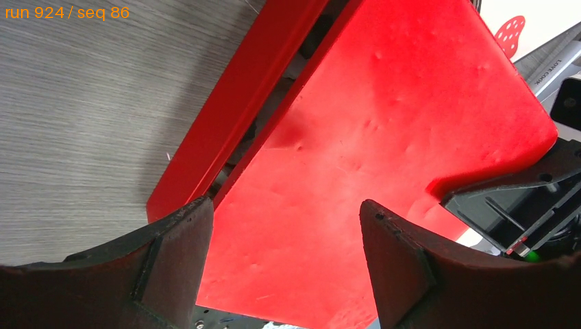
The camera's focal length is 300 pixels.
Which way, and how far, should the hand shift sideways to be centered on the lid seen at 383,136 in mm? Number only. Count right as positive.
+59
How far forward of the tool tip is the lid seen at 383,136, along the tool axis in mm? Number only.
47
